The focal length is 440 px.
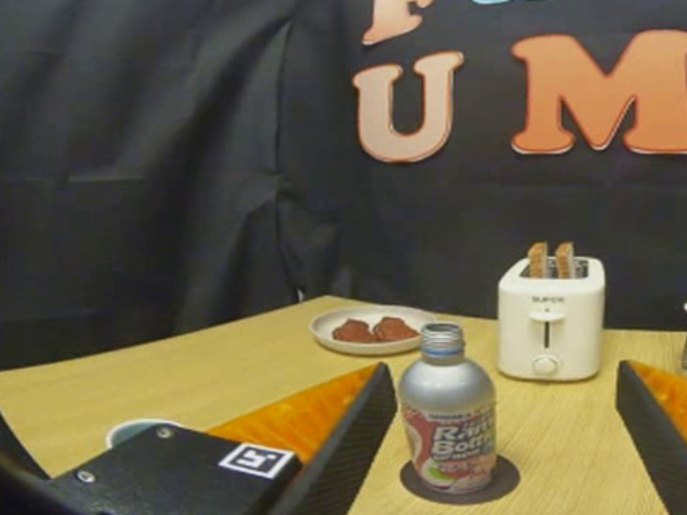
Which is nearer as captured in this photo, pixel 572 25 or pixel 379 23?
pixel 572 25

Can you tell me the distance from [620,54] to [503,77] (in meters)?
0.232

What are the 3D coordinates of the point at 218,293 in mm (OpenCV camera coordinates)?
(-301, 101, 1021)

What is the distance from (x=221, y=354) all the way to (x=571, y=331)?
1.645 ft

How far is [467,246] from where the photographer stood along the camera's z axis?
862 millimetres

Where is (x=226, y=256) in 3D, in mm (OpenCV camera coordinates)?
(-281, 1, 1031)

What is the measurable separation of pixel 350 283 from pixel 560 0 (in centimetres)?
87.4

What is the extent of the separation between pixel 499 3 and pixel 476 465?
898mm

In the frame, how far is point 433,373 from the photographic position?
26.9 centimetres

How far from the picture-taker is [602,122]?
629 millimetres

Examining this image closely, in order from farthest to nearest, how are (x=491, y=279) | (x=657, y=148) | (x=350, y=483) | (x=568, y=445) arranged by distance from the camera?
(x=491, y=279) > (x=657, y=148) > (x=568, y=445) > (x=350, y=483)

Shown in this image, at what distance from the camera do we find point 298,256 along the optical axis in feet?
3.638

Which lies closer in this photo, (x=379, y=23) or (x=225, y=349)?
(x=225, y=349)

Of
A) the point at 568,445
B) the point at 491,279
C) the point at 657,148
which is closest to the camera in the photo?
the point at 568,445

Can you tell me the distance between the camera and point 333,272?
112.0 centimetres

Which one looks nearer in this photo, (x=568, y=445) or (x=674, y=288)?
(x=568, y=445)

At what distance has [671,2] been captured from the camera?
0.487 metres

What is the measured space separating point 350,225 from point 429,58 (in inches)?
18.77

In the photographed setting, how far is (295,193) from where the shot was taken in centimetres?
111.4

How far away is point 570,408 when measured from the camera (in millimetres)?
406

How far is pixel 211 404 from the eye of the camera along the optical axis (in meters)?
0.490

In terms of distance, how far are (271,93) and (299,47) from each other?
0.161 m

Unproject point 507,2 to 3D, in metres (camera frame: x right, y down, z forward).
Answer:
(0.288, -0.587, 0.700)
